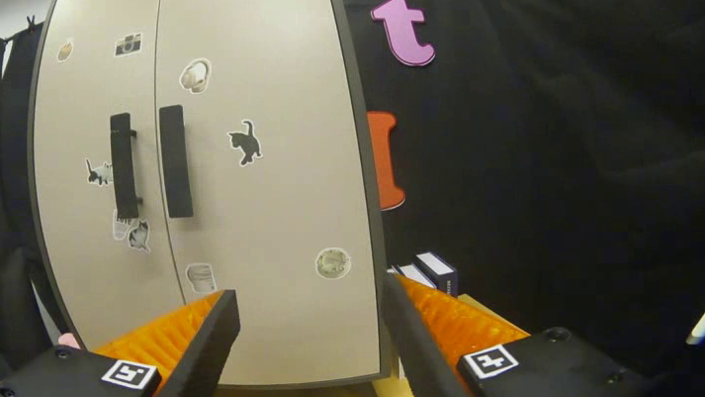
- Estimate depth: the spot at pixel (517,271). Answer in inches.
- roughly 36.4 inches
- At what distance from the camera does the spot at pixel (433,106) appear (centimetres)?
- roughly 85.0 centimetres
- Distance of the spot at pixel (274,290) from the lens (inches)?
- roughly 15.0 inches
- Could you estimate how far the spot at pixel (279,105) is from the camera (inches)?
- roughly 14.0 inches
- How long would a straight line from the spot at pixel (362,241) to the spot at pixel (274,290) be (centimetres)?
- roughly 13.2 centimetres
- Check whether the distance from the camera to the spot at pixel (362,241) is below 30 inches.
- yes
